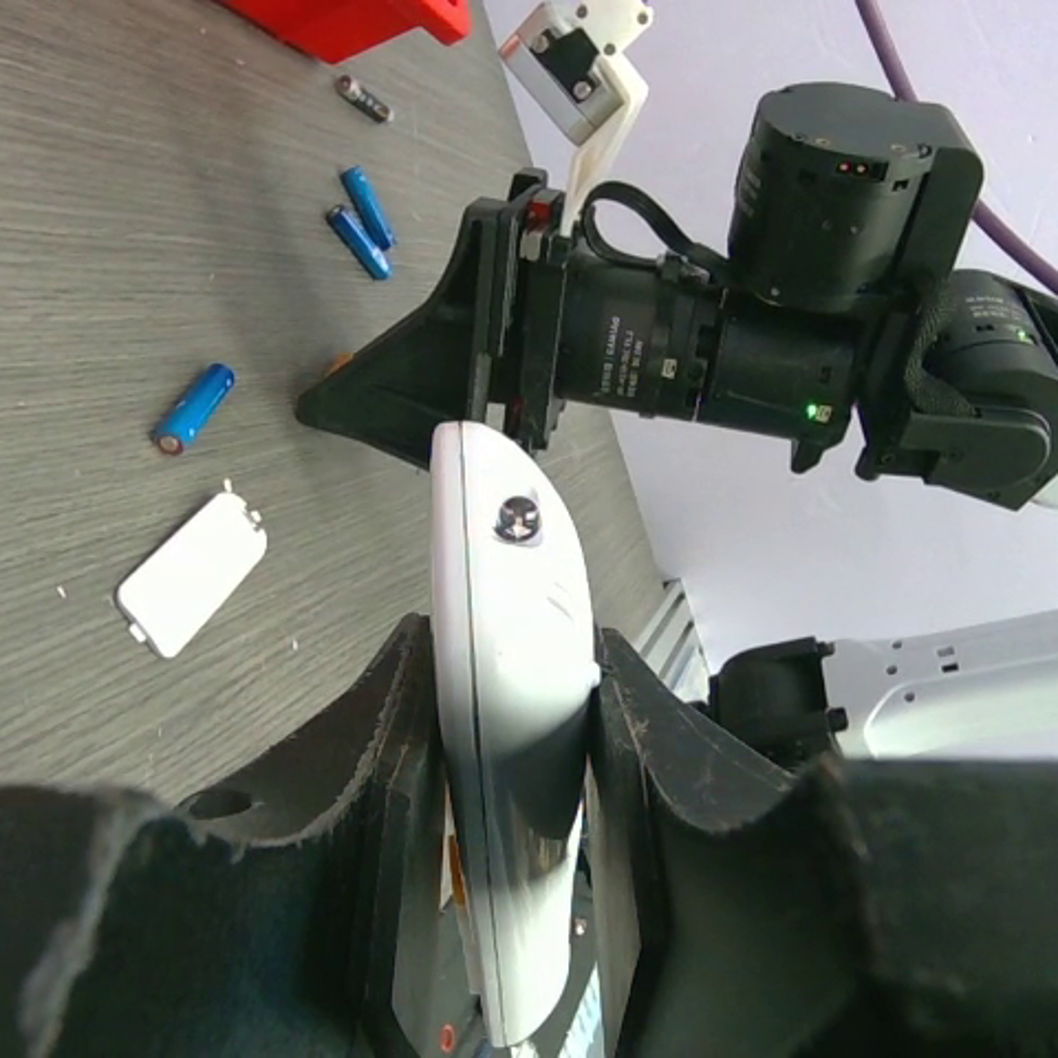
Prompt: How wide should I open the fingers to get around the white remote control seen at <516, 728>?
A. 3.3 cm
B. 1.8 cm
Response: B.

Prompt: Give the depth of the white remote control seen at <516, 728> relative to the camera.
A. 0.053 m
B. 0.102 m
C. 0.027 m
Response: B.

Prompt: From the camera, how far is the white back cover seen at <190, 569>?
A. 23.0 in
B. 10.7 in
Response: B.

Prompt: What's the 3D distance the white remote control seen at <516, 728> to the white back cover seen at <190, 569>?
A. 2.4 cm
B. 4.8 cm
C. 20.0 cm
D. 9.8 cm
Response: C.

